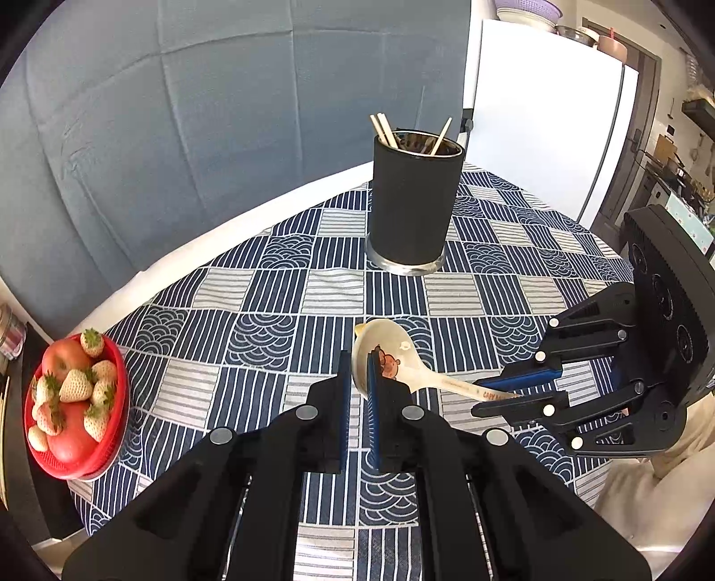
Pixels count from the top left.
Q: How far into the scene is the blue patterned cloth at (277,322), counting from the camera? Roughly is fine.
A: 12 in
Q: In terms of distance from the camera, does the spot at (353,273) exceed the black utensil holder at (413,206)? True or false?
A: true
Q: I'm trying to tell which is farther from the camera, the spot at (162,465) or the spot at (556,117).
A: the spot at (556,117)
